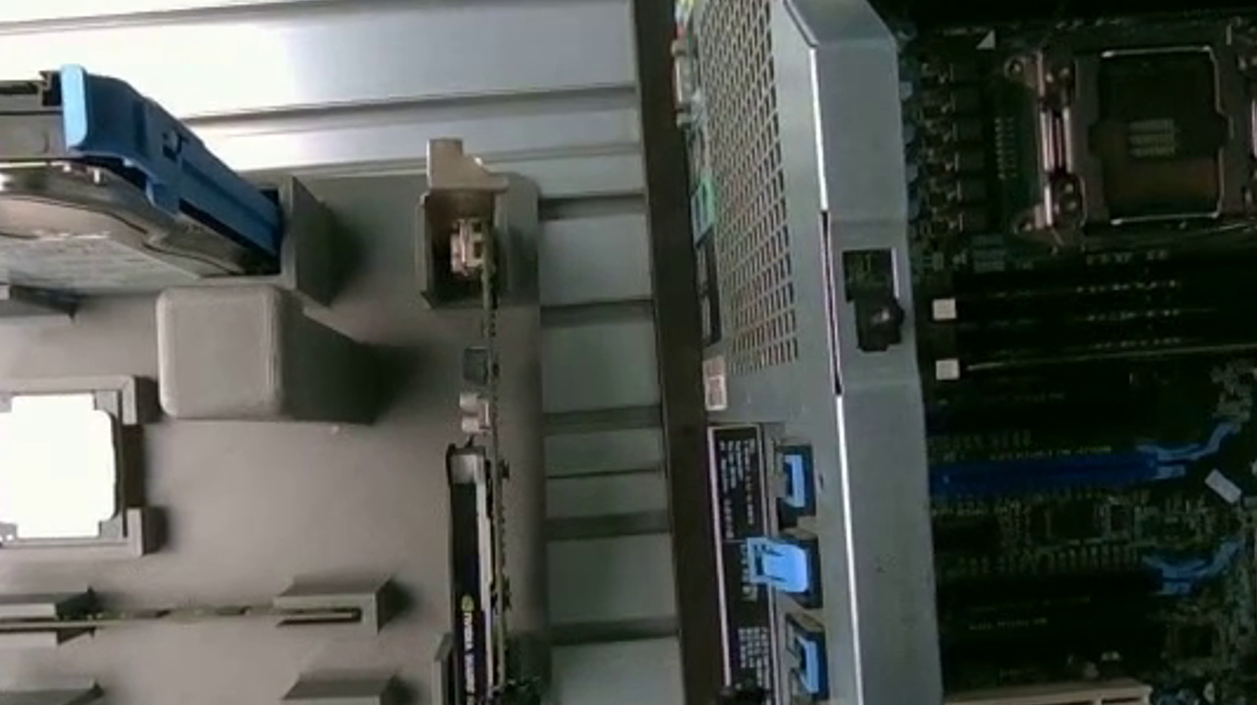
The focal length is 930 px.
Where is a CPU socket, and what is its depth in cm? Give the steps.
Position in the image: (1152, 121)
Opposite edges: (1143, 31), (1154, 222)
Size in the image = √((1154 − 1143)² + (222 − 31)²) = 191 px
Real size ≈ 6.7 cm
Distance from the camera = focal length × real size / size in the image = 930 × 6.7 / 191 = 32.6 cm
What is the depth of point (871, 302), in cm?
17.9
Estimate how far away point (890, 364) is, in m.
0.179
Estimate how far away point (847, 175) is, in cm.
17.8
